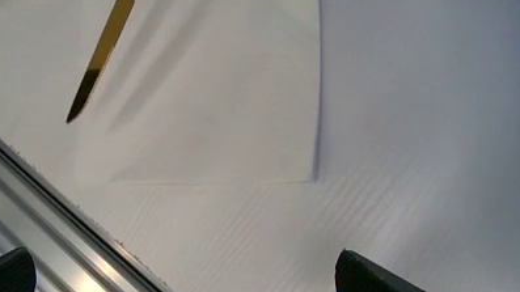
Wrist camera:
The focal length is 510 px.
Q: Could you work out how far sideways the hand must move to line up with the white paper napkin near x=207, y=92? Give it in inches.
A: right 0.6 inches
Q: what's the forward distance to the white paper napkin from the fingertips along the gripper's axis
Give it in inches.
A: 9.0 inches
